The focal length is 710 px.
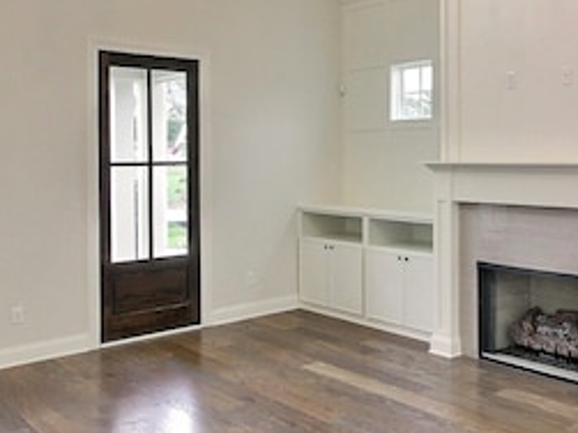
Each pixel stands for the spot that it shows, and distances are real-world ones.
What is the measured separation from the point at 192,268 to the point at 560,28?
141 inches

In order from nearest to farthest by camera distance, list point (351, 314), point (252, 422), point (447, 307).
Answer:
point (252, 422) < point (447, 307) < point (351, 314)

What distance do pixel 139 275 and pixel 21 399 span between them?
57.5 inches

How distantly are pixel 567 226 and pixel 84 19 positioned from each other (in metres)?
3.83

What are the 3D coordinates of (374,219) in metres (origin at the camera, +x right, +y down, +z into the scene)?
(0.76, 0.02, 6.07)

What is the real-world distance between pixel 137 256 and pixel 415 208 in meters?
2.37

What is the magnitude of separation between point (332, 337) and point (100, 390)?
1808 mm

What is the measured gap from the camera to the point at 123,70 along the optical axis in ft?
18.8

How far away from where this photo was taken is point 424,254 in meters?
5.45

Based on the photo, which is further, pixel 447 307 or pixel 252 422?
pixel 447 307

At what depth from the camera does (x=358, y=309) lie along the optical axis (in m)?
6.10

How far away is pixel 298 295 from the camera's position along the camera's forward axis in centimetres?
682

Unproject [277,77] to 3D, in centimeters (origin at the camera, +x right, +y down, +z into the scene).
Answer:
(-8, -129, 654)

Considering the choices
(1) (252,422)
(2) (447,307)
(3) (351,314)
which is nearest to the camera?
(1) (252,422)

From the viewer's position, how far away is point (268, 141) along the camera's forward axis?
6.52 meters

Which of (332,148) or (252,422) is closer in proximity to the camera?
(252,422)

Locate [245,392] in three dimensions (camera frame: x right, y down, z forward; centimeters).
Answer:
(-24, 108, 454)

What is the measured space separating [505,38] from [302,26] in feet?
8.46

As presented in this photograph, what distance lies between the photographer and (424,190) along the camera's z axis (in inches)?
240

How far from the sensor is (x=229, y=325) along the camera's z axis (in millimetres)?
6256

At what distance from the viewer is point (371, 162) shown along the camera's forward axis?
6635mm

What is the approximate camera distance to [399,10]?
6.20 m

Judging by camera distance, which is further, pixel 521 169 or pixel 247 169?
pixel 247 169
